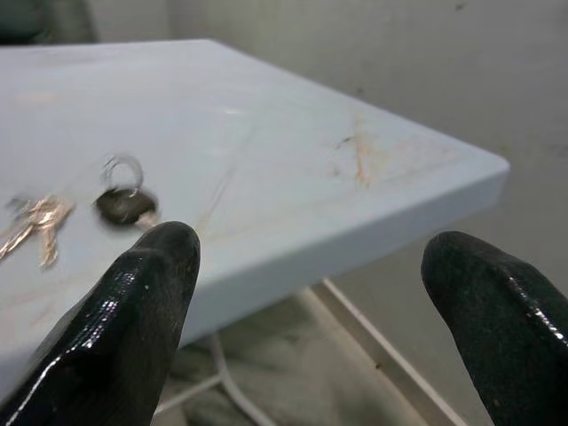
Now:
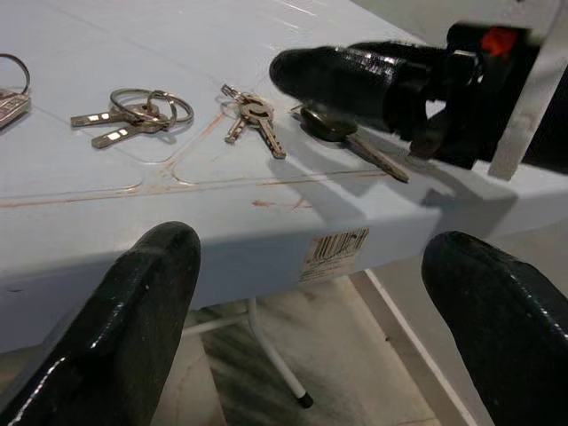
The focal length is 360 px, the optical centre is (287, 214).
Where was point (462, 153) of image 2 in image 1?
moved
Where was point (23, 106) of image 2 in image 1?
out of view
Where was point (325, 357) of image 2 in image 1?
[315, 400]
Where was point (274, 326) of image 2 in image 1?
[258, 379]
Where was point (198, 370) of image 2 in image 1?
out of view
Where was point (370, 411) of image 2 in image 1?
out of view
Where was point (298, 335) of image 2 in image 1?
[284, 384]
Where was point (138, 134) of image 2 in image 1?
out of view
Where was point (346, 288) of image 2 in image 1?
[327, 322]
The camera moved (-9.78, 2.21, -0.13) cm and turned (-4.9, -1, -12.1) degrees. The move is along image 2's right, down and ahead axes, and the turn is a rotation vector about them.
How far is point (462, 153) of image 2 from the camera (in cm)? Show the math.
Match in image 1: it moved, so can't triangulate
Estimated depth ≈ 16.2 cm
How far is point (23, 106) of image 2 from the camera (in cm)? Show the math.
Match in image 1: out of view, so can't triangulate
Estimated depth ≈ 16.4 cm
